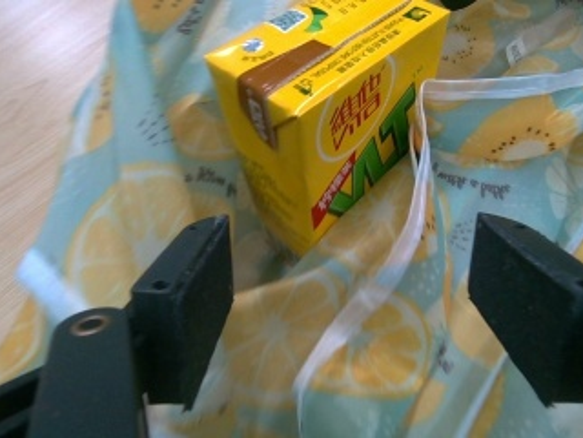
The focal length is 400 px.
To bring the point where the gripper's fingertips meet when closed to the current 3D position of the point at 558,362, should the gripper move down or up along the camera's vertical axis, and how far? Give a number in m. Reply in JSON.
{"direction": "down", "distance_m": 0.019}

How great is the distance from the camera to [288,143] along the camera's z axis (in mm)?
110

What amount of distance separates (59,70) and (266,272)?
245 millimetres

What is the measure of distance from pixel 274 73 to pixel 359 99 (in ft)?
0.082

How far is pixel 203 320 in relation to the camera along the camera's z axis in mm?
81

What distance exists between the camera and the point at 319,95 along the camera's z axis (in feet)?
0.329

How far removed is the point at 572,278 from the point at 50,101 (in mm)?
324

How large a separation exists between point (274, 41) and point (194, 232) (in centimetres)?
5.9

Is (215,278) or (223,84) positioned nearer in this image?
(215,278)

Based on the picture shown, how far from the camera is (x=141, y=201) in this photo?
15.6cm

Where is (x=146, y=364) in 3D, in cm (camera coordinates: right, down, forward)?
(-2.6, 2.6, 7.1)

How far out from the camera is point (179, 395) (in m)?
0.073

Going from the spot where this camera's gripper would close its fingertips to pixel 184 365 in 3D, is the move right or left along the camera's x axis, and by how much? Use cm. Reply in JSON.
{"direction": "left", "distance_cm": 3.5}

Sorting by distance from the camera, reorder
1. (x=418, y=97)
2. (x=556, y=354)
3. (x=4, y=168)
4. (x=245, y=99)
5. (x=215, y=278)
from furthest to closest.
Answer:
(x=4, y=168) → (x=418, y=97) → (x=245, y=99) → (x=215, y=278) → (x=556, y=354)

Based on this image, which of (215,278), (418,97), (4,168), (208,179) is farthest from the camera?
(4,168)

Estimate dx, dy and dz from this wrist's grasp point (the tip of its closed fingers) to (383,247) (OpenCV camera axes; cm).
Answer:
(1.7, 0.4, 2.7)

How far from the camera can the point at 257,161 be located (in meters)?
0.134

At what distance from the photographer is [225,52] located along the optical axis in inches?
4.42

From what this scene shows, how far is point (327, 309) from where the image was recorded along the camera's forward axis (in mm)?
135

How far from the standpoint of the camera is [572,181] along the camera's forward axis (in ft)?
0.575

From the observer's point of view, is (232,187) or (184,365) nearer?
(184,365)

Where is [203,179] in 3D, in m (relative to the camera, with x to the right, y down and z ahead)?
(-0.036, -0.016, 0.166)

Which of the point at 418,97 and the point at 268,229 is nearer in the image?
the point at 418,97

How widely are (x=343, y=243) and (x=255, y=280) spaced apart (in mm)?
60

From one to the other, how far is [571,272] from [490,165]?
119 millimetres

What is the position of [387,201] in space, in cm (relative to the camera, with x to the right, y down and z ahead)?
(3.6, -0.7, 14.7)

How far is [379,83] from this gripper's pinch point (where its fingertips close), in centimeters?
4.7
